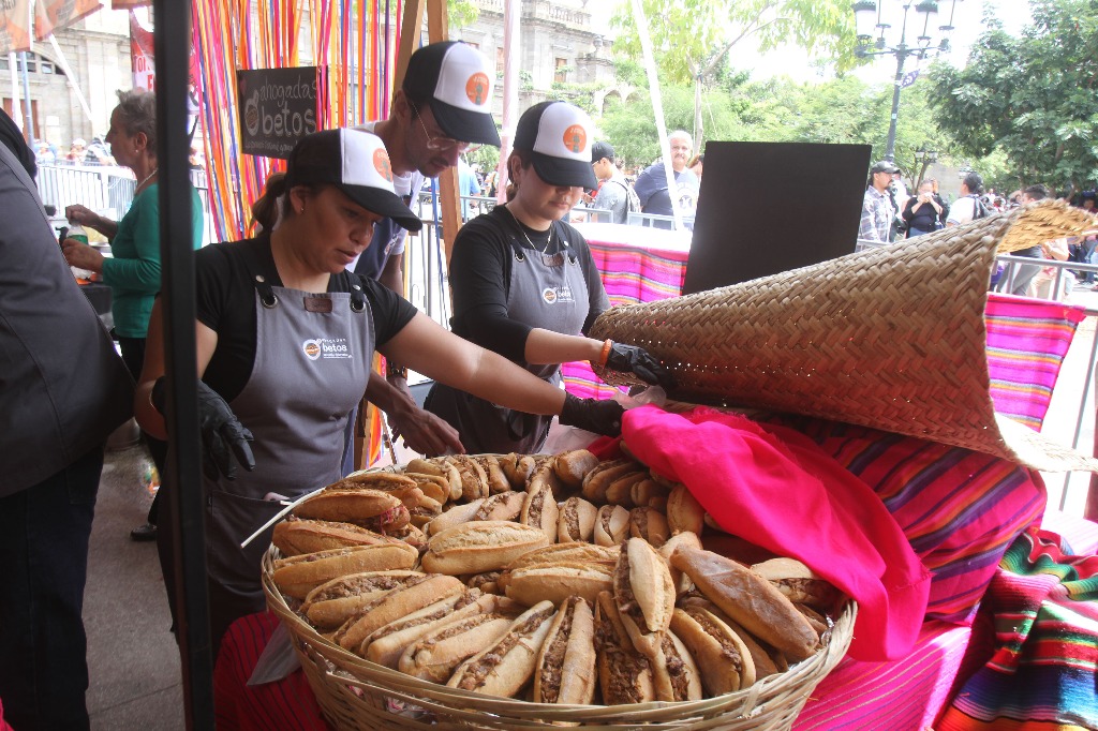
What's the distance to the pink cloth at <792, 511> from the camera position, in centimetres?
Depth: 139.1 cm.
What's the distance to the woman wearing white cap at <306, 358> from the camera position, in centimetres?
Depth: 172.3 cm.
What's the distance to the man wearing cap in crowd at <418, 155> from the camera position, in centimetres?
Depth: 235.4 cm.
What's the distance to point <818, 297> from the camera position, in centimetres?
Depth: 150.9 cm.
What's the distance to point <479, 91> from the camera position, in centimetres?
Depth: 229.0 cm.
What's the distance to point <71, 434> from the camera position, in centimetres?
Depth: 176.2 cm.
